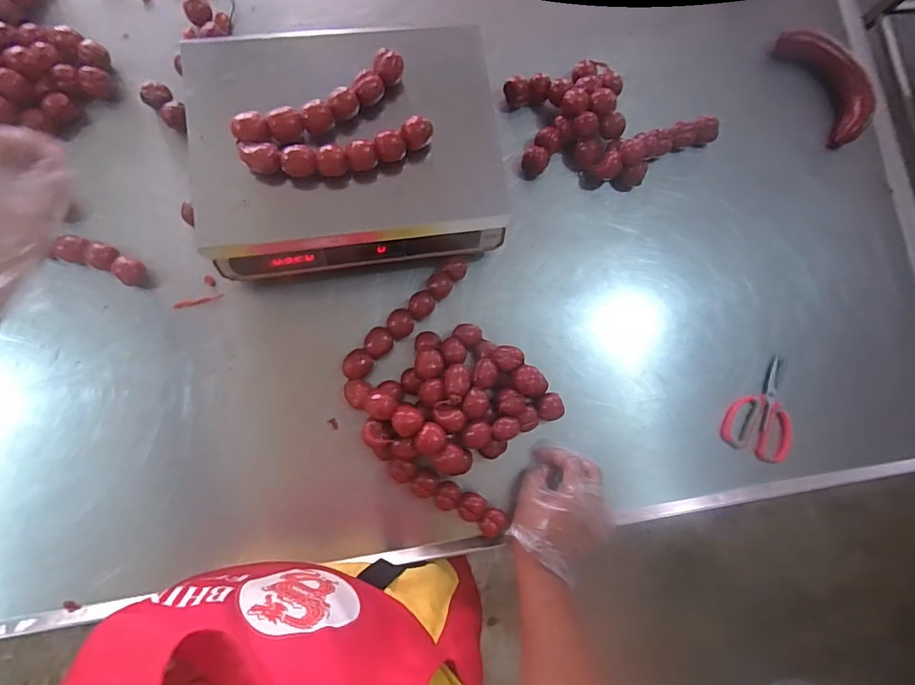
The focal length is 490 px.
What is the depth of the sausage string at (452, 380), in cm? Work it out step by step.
Endpoints: (354, 349), (501, 533)
Actual span ~ 29.1 cm
Span in the image = sqrt((501 - 354)**2 + (533 - 349)**2) = 236 px
Depth = focal length * actual span / span in the image = 490 * 29.1 / 236 = 60.4 cm
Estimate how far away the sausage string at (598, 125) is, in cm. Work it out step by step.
Endpoints: (506, 107), (719, 125)
Actual span ~ 30.2 cm
Span in the image = sqrt((719 - 506)**2 + (125 - 107)**2) = 214 px
Depth = focal length * actual span / span in the image = 490 * 30.2 / 214 = 69.1 cm
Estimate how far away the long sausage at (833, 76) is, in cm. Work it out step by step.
Endpoints: (789, 30), (856, 139)
Actual span ~ 19.5 cm
Span in the image = sqrt((856 - 789)**2 + (139 - 30)**2) = 128 px
Depth = focal length * actual span / span in the image = 490 * 19.5 / 128 = 74.6 cm
